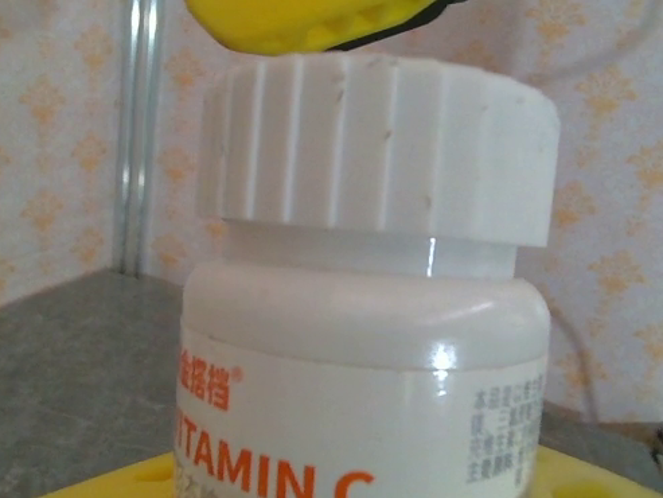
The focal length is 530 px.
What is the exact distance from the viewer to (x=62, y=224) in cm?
65.5

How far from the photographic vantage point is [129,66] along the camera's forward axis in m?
0.683

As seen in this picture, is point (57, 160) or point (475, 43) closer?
point (475, 43)

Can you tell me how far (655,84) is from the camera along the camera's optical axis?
0.535m

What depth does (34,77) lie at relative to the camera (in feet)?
1.867

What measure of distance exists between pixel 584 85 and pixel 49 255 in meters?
0.643

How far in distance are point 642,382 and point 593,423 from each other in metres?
0.076

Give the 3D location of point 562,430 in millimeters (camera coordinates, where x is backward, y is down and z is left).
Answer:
(-551, 193, -246)

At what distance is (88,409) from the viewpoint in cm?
44.8

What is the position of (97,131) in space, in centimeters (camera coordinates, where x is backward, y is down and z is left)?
(-67.4, -14.9, 29.6)

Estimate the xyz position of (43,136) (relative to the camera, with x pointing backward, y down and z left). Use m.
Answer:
(-0.599, -0.126, 0.324)

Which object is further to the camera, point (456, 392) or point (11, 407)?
point (11, 407)

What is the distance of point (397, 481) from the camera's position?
1.97 inches

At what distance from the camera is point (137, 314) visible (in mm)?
628

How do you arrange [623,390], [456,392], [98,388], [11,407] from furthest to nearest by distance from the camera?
[623,390] → [98,388] → [11,407] → [456,392]

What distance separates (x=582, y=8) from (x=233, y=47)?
1.787 feet

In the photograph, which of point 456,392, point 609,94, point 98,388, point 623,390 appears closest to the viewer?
point 456,392

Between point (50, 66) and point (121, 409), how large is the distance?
383mm

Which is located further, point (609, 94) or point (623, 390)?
point (623, 390)

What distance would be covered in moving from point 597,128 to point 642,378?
0.292 m

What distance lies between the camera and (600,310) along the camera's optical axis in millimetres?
600

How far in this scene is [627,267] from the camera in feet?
1.904

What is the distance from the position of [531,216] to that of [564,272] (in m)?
0.598
